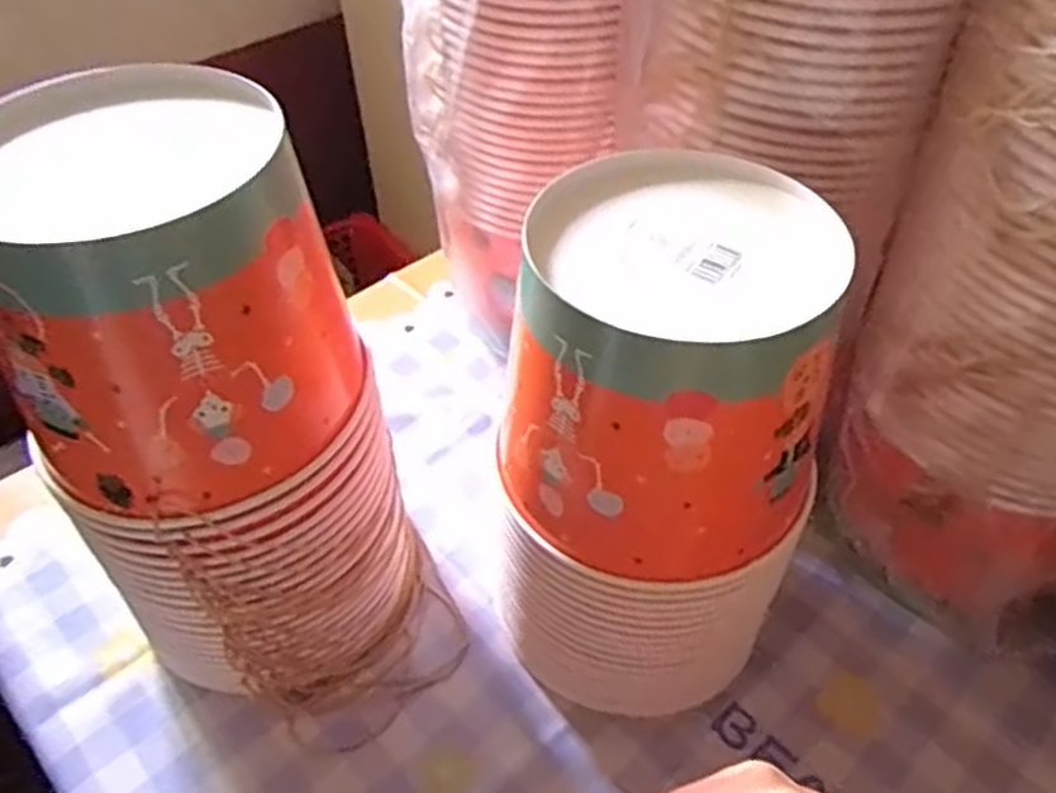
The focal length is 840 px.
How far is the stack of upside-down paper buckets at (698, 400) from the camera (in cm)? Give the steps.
Edge pixels: (705, 150), (608, 712)
Physical size ≈ 28.6 cm
Apparent size = sqrt((705 - 608)^2 + (712 - 150)^2) = 570 px
Depth = focal length * physical size / apparent size = 840 * 28.6 / 570 = 42.1 cm
